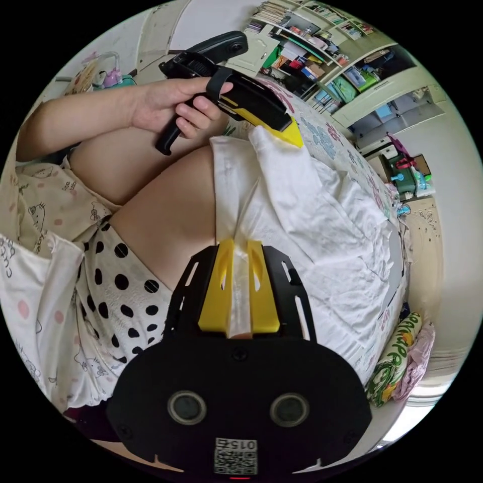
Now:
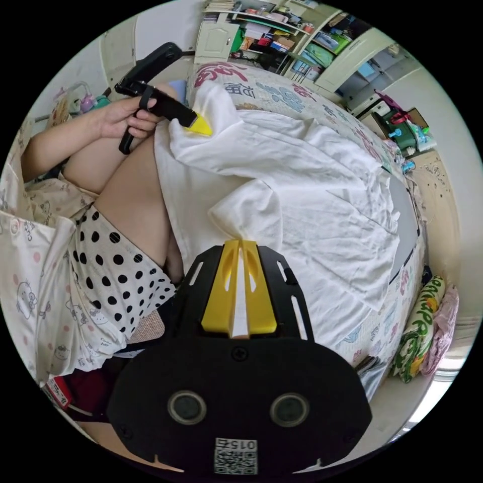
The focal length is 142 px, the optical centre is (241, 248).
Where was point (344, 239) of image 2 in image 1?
[354, 291]
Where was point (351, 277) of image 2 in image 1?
[353, 322]
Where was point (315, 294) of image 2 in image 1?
[327, 338]
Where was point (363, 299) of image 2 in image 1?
[357, 338]
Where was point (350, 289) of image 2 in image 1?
[351, 332]
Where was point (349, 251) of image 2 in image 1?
[355, 301]
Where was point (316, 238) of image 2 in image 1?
[337, 293]
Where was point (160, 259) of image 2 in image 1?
hidden
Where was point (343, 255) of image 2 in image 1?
[351, 305]
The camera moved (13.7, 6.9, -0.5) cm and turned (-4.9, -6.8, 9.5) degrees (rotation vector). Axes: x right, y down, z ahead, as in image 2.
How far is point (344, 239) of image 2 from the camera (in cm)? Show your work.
Same point in image 1: (354, 291)
Lens distortion: too large to triangulate
Estimated depth ≈ 32.1 cm
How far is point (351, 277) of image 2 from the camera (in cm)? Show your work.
Same point in image 1: (353, 322)
Lens distortion: too large to triangulate
Estimated depth ≈ 31.8 cm
